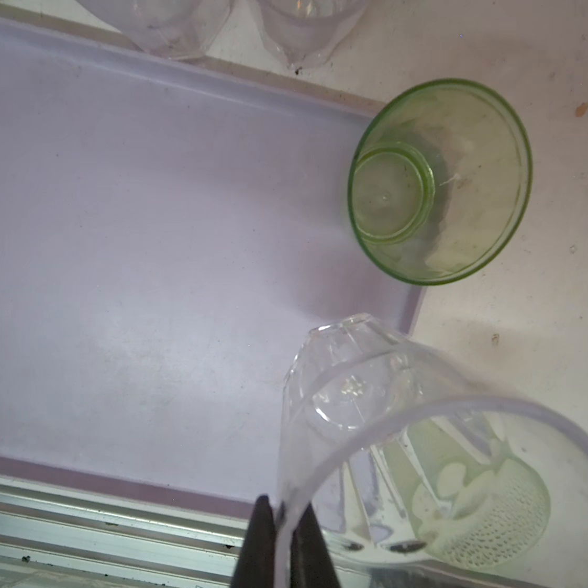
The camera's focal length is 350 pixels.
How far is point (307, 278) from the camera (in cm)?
22.9
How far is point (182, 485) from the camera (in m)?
0.270
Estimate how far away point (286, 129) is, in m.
0.207
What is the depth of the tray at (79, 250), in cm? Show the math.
Actual size ≈ 27.7 cm
Edges: (43, 481), (127, 51)
Size in the image = sqrt((127 - 43)^2 + (481 - 51)^2) = 438 px
Depth = focal length * actual size / size in the image = 350 * 27.7 / 438 = 22.1 cm
